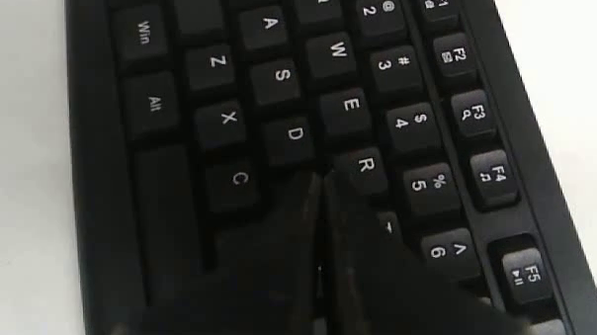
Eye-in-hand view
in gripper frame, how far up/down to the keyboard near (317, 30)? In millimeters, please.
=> It's 39 millimeters up.
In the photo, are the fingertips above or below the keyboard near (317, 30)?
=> In the photo, the fingertips are below the keyboard near (317, 30).
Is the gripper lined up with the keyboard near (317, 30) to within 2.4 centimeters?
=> no
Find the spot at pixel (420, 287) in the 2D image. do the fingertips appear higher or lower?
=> The fingertips are higher in the 2D image.
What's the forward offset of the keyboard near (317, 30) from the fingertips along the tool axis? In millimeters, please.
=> The keyboard near (317, 30) is 55 millimeters ahead.
